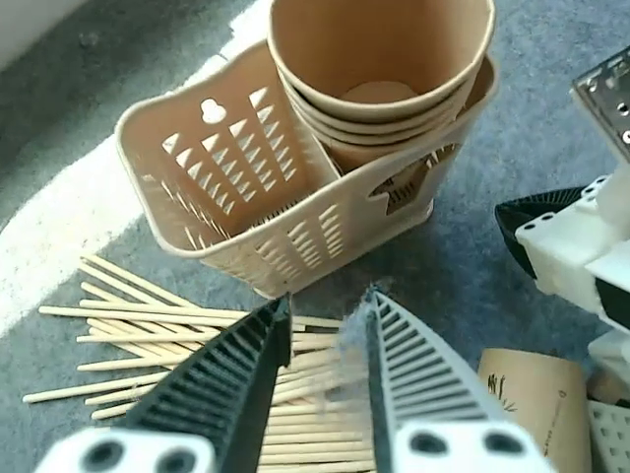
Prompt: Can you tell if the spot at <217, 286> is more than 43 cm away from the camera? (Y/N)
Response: N

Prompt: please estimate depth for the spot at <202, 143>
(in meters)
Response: I'd say 0.226 m.

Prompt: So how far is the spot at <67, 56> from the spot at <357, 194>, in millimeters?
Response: Roughly 365 mm in a straight line.

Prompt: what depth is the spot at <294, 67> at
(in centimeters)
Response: 19.2 cm from the camera.

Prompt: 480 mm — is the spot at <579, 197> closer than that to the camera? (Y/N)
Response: Y

